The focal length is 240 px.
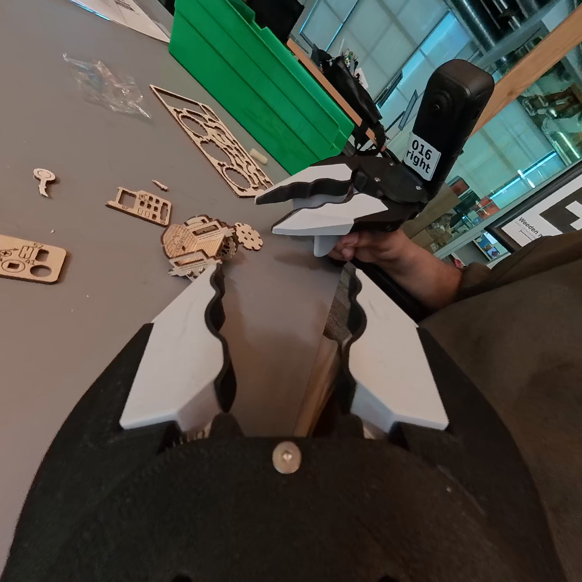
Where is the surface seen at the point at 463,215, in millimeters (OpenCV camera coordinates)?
(3069, -1339, 4340)

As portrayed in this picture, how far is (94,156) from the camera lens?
0.178m

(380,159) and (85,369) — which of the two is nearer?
(85,369)

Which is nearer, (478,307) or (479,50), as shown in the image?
(478,307)

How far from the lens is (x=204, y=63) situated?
35.7 cm

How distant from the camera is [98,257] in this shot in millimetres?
141

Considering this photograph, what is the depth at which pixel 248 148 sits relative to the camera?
0.361 metres

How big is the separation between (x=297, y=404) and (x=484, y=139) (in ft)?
21.604

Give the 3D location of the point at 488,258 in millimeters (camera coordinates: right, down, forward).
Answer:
(3252, -542, 4027)

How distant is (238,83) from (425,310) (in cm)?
42.9

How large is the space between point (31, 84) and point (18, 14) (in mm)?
99

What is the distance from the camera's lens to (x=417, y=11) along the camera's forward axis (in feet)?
15.178

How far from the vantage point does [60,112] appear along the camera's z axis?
179mm

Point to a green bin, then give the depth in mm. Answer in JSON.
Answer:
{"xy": [258, 72], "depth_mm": 338}

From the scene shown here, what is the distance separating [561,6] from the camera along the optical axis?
2.464 metres

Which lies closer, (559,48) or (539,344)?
(539,344)

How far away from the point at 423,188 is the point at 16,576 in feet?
0.977

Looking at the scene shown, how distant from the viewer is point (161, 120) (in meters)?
0.256
